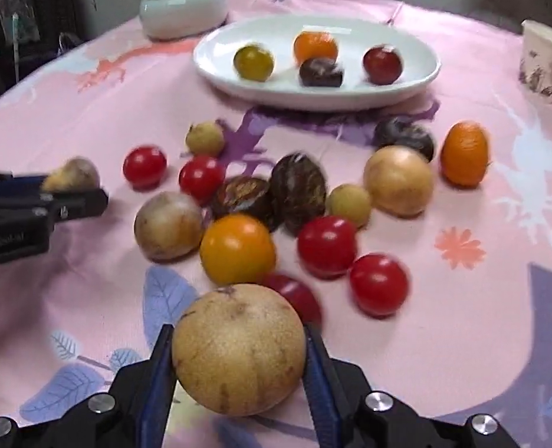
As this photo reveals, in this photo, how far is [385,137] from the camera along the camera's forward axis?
0.243 m

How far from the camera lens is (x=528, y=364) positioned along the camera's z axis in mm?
143

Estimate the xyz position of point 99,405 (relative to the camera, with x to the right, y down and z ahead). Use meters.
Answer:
(-0.040, 0.042, 0.068)

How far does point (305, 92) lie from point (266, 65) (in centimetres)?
8.0

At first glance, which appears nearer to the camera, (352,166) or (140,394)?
(140,394)

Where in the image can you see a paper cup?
[548, 59]

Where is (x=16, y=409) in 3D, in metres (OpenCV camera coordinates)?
(-0.129, 0.093, 0.131)

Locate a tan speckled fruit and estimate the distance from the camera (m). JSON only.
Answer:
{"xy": [238, 349], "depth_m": 0.092}

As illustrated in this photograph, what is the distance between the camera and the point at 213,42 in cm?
37.6

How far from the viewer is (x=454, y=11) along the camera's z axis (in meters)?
0.843

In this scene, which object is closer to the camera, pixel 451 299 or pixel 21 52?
pixel 451 299

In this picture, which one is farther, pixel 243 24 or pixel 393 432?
pixel 243 24

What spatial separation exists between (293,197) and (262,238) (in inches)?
1.24

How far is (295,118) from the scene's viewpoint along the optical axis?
0.293m

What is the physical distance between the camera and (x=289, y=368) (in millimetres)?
97

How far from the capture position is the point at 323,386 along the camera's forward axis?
85 mm

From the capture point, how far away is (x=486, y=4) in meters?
0.780

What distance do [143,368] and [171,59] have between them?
416 millimetres

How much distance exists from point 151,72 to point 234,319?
381mm
